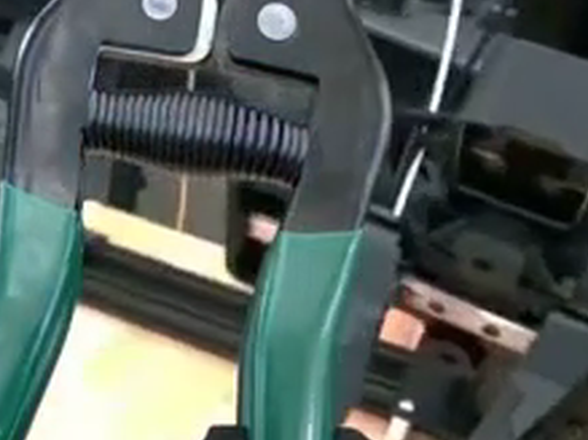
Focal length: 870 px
Input: How far is the point at (259, 6) from where the picture was taken (cm)? Leave out the unit.
Output: 11.6
Input: Guess how far the point at (524, 419) is from the lens. In cm, please. Leave out the unit.
Output: 26.7
Input: Which would the camera see as farther away: the point at (516, 124) or the point at (433, 301)?
Output: point at (433, 301)
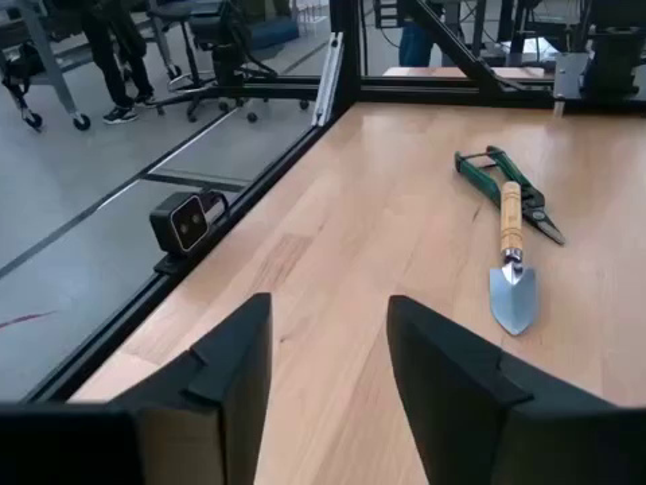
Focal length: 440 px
Input: How far is the point at (73, 218) from where the picture was taken (cm)? Leave out the unit.
Output: 202.6
Input: Guess how far the point at (304, 249) is from the lens. In cm, please. Leave out the unit.
Output: 41.2
Input: Which would the camera see as farther away: the point at (86, 263) or the point at (178, 206)?
Output: point at (86, 263)
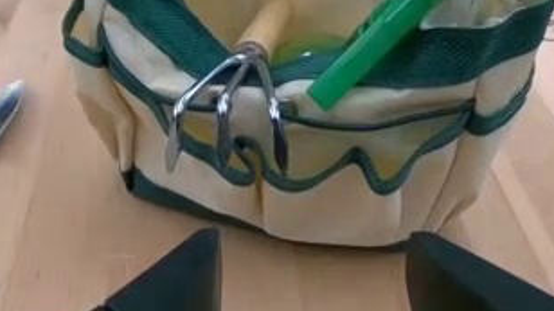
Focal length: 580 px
Input: How far is the point at (348, 293) from where the picture was taken (cm)? Leave out the unit.
Output: 28.2
Input: Guess how far the point at (495, 22) is from the lens. In cm, please. Leave out the unit.
Output: 20.3
Input: Which would the camera see as farther away: the point at (268, 85) or the point at (214, 225)?
Output: point at (214, 225)
